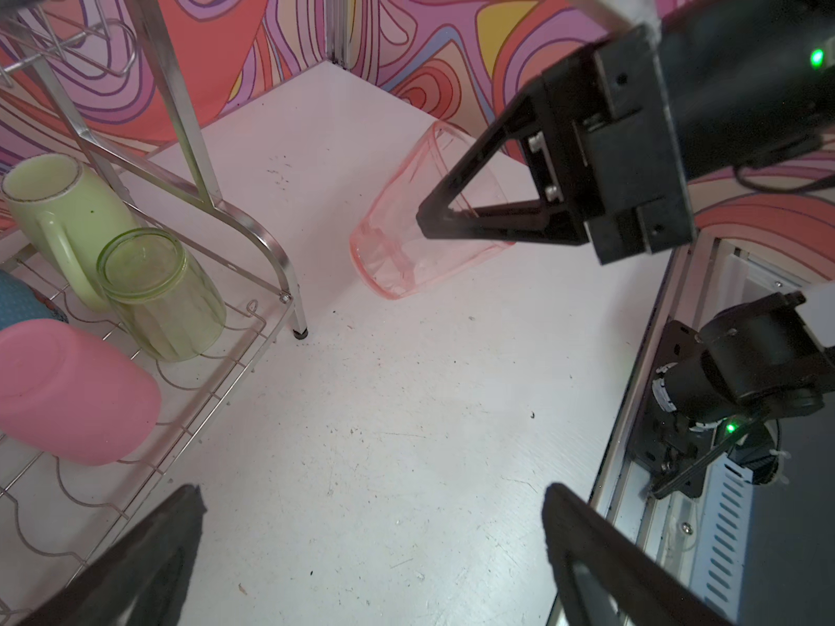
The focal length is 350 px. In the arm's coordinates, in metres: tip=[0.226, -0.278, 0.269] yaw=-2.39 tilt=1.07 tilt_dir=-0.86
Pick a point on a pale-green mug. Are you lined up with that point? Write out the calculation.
Pale-green mug: at (62, 212)
Spot straight below the gripper: (343, 549)
Gap right in the image ≈ -0.236 m
Gap up in the image ≈ 0.208 m
Image right, in the arm's axes = (cos(yaw), sin(yaw)) = (cos(-2.39), sin(-2.39)) = (-0.731, -0.683)
Image up, in the arm's axes = (-sin(yaw), cos(yaw)) = (0.683, -0.731)
Move = gap right × image right + gap up × image up = -0.236 × (-0.731, -0.683) + 0.208 × (0.683, -0.731) = (0.315, 0.009) m
Goal = tip + move = (0.226, -0.278) + (0.315, 0.009) = (0.541, -0.269) m
Distance to move = √(0.315² + 0.009²) = 0.315 m
Lined up (within 0.02 m)? 0.315 ≥ 0.02, so no
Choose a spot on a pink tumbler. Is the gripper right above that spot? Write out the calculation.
Pink tumbler: at (57, 390)
Spot straight below the gripper: (343, 549)
Gap right in the image ≈ -0.176 m
Gap up in the image ≈ 0.070 m
Image right, in the arm's axes = (cos(yaw), sin(yaw)) = (cos(-2.39), sin(-2.39)) = (-0.731, -0.683)
Image up, in the arm's axes = (-sin(yaw), cos(yaw)) = (0.683, -0.731)
Move = gap right × image right + gap up × image up = -0.176 × (-0.731, -0.683) + 0.070 × (0.683, -0.731) = (0.176, 0.069) m
Goal = tip + move = (0.226, -0.278) + (0.176, 0.069) = (0.402, -0.209) m
Distance to move = √(0.176² + 0.069²) = 0.189 m
Lined up (within 0.02 m)? 0.189 ≥ 0.02, so no
